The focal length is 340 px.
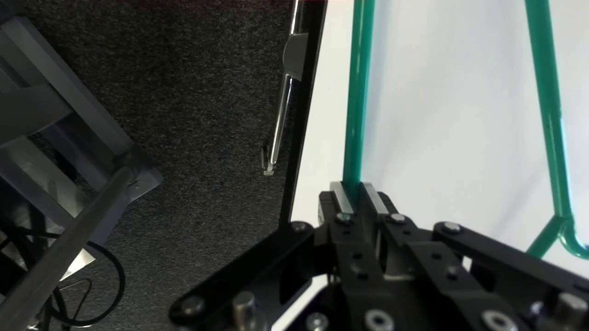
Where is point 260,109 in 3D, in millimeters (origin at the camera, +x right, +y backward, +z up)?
(-98, -923, 160)

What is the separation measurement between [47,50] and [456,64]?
0.857 meters

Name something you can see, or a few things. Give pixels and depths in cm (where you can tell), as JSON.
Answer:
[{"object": "table", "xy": [324, 151], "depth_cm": 20.0}, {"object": "hanger", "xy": [356, 101]}]

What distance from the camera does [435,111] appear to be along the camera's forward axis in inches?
8.11

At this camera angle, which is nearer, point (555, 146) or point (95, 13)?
point (555, 146)

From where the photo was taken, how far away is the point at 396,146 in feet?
0.689

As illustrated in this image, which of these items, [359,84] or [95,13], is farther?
[95,13]

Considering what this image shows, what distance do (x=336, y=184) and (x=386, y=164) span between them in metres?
0.062

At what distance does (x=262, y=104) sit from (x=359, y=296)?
2.846ft

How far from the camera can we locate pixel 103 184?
85.0cm

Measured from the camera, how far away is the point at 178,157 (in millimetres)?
926

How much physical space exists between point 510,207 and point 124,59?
0.862m

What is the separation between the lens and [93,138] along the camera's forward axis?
2.667 feet

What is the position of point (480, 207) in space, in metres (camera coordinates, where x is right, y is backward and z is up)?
(0.129, -0.236, -0.028)

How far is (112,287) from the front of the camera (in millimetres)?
1060

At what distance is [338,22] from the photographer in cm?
17.4

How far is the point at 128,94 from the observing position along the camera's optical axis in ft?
2.775

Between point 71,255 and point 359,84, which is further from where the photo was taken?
point 71,255
